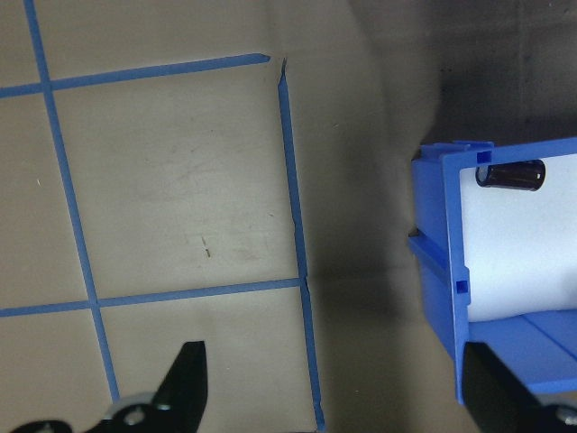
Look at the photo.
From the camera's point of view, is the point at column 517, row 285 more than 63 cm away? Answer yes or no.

no

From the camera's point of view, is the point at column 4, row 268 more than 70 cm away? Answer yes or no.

no

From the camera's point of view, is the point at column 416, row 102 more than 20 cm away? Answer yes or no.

yes

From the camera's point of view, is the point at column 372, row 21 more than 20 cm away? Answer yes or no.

yes

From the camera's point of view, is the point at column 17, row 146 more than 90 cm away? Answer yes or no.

no

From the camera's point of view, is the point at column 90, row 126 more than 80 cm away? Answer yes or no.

no

